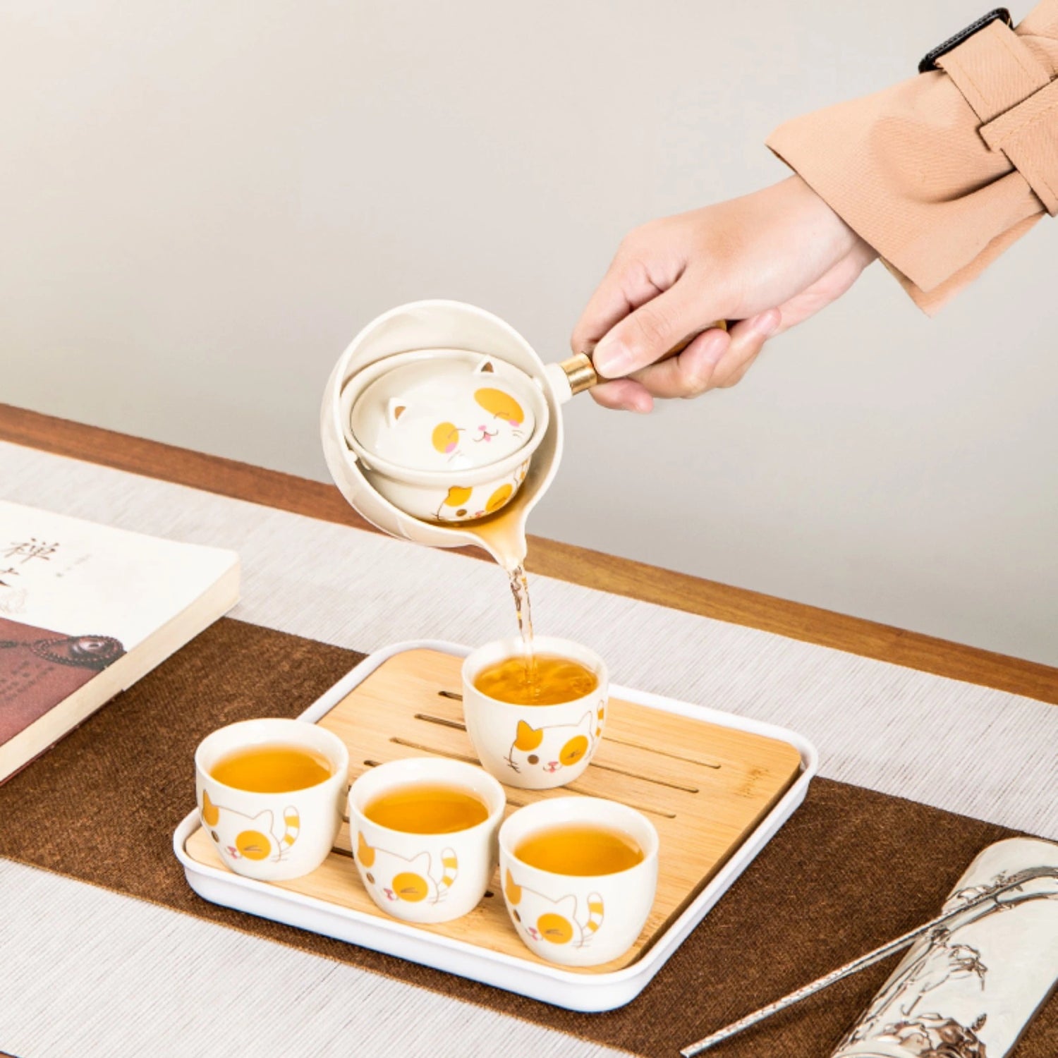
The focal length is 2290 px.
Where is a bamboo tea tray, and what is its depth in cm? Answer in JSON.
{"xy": [634, 768], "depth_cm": 96.4}
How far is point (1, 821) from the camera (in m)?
0.93
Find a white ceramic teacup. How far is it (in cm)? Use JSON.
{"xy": [578, 898], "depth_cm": 81.7}
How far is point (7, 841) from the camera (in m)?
0.91
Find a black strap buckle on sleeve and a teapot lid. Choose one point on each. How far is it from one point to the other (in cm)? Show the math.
Black strap buckle on sleeve: pixel (963, 36), depth: about 105.1 cm
Teapot lid: pixel (444, 410), depth: about 87.2 cm
Difference in the image plane: about 29.4 cm
Depth difference = 105.1 - 87.2 = 17.9 cm
Distance = sqrt(difference in the image plane^2 + depth difference^2) = sqrt(29.4^2 + 17.9^2) = 34.4 cm
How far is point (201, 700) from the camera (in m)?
1.01
